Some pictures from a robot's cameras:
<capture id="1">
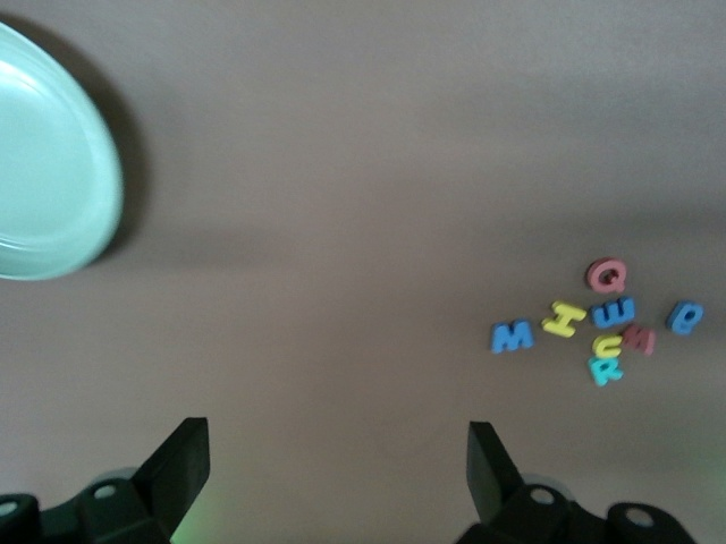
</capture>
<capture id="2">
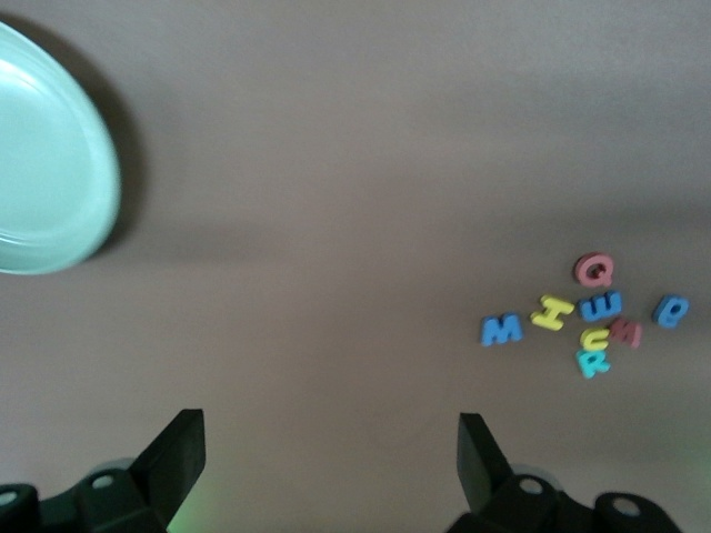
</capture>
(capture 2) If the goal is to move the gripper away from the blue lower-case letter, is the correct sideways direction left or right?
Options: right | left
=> left
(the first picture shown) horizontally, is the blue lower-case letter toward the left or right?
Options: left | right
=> right
